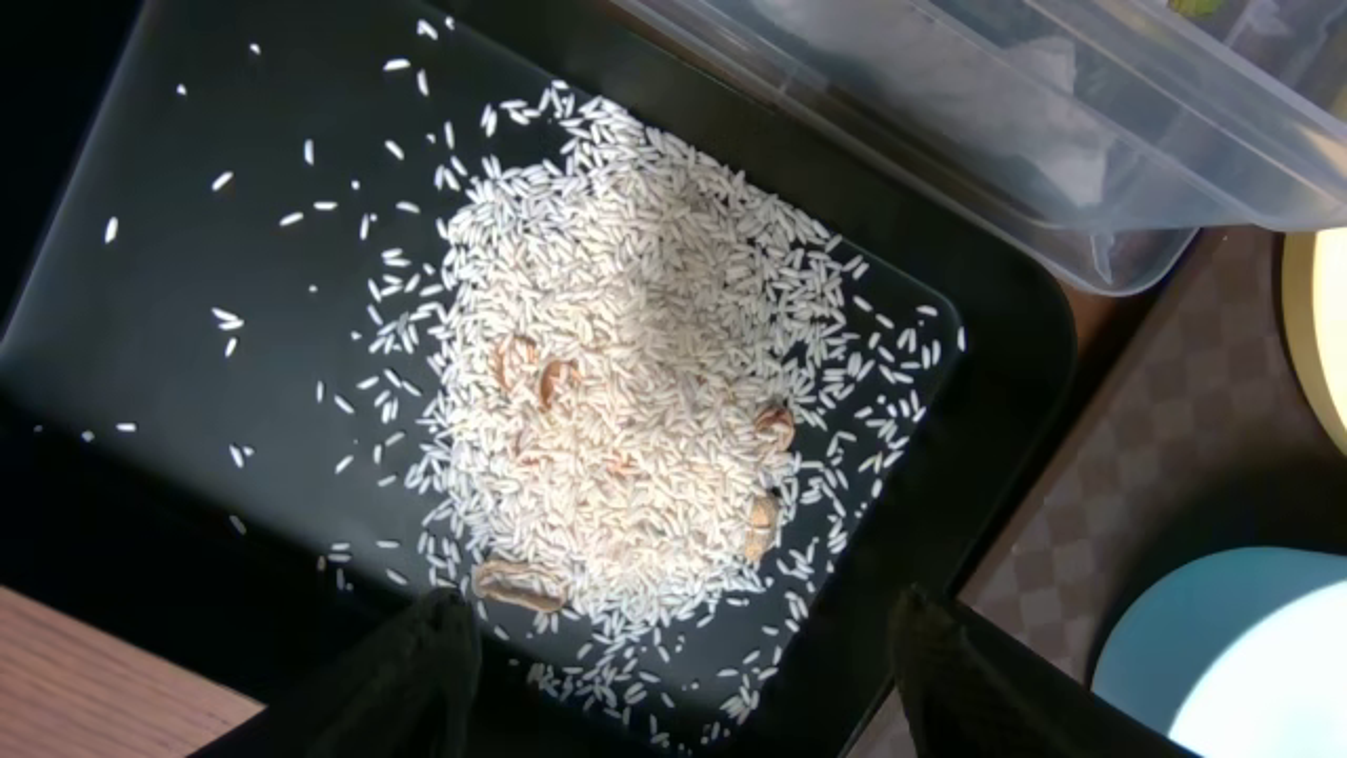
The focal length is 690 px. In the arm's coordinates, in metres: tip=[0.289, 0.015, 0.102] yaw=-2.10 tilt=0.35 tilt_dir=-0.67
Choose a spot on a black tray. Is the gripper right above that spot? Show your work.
Black tray: pixel (207, 596)
Spot straight below the gripper: (657, 457)
Error right in the picture: about -0.124 m
Error up in the picture: about -0.038 m
Picture right, in the arm's axes = (cos(yaw), sin(yaw)) = (cos(-2.10), sin(-2.10)) = (-0.505, -0.863)
Picture up, in the arm's axes = (-sin(yaw), cos(yaw)) = (0.863, -0.505)
Move = error right * picture right + error up * picture up = -0.124 * (-0.505, -0.863) + (-0.038) * (0.863, -0.505) = (0.030, 0.126) m
Goal = tip + move = (0.289, 0.015) + (0.030, 0.126) = (0.319, 0.141) m
Length of the move = sqrt(0.030^2 + 0.126^2) = 0.130 m
Lined up (within 0.02 m)? 0.130 >= 0.02, so no
